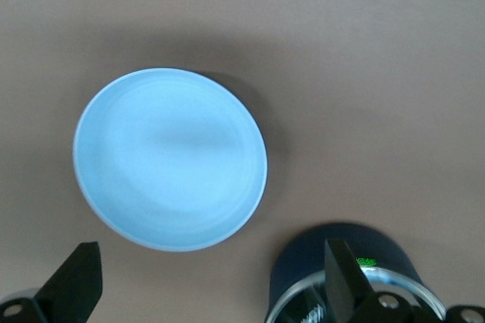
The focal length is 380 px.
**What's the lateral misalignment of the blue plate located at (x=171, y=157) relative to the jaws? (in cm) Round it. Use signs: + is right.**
-6

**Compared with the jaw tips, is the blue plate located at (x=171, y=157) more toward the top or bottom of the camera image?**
top

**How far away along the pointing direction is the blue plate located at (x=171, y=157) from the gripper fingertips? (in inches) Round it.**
10

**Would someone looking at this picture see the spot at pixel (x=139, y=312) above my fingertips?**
no

